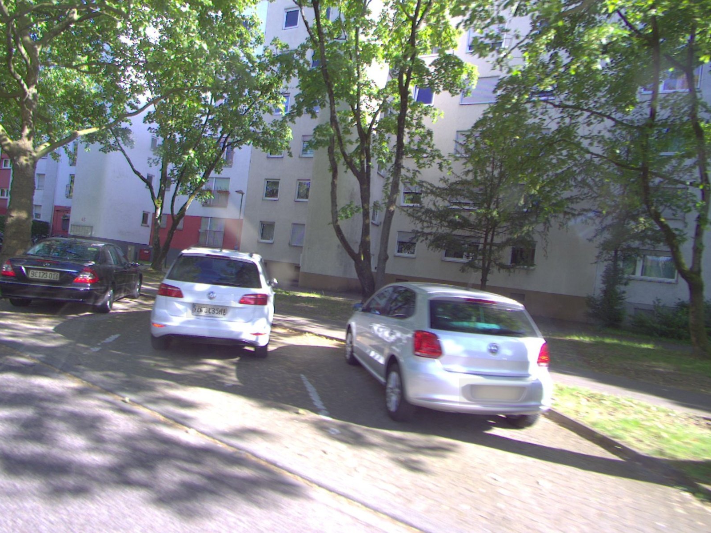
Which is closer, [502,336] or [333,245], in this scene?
[502,336]

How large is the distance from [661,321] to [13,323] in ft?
67.6

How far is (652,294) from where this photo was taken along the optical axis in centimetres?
2049

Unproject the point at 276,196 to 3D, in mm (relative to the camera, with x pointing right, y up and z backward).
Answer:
(-5291, 4429, -28992)

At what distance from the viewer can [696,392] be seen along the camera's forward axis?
7.89m

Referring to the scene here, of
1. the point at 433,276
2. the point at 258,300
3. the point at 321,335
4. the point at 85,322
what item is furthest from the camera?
the point at 433,276

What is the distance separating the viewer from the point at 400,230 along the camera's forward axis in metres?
25.3

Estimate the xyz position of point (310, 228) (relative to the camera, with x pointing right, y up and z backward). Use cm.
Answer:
(-237, 192, -2285)

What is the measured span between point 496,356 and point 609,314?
17.2 m

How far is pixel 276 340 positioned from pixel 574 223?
1852 centimetres

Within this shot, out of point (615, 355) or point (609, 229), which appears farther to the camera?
point (609, 229)

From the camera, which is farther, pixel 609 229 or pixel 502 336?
pixel 609 229

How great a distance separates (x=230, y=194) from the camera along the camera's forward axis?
99.2 ft

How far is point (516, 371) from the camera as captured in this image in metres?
4.44

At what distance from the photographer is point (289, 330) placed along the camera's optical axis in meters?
9.46

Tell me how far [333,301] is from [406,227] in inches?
397

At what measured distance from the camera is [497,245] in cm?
1972

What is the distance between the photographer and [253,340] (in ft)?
20.2

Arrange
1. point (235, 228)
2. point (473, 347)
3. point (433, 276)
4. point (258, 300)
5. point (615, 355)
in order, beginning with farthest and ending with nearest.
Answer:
point (235, 228) > point (433, 276) > point (615, 355) > point (258, 300) > point (473, 347)

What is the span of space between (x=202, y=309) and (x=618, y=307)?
1854cm

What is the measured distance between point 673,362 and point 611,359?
1.47 metres

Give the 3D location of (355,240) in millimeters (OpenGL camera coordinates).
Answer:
(-30, 1319, -22896)

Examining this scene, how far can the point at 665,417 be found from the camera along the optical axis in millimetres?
5982
